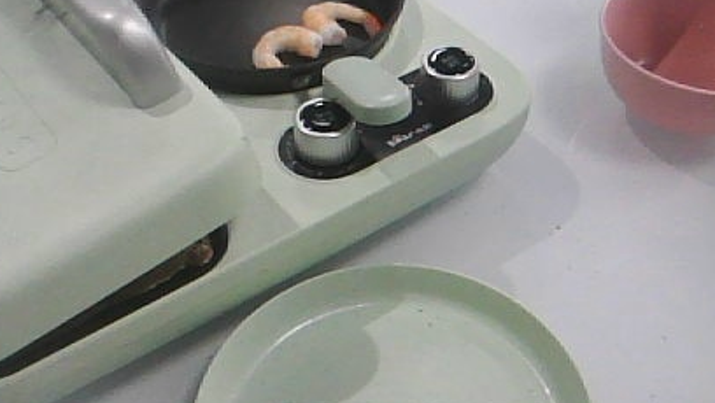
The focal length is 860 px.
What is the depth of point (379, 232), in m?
0.498
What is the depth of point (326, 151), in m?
0.439
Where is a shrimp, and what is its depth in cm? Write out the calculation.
Pixel: (286, 39)
Edges: (252, 55), (320, 35)
Size in the image = √((320 - 252)² + (55 - 35)²) = 71 px
Actual size ≈ 4.2 cm
Depth = focal length × actual size / size in the image = 860 × 4.2 / 71 = 50.9 cm
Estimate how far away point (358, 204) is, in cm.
43.6
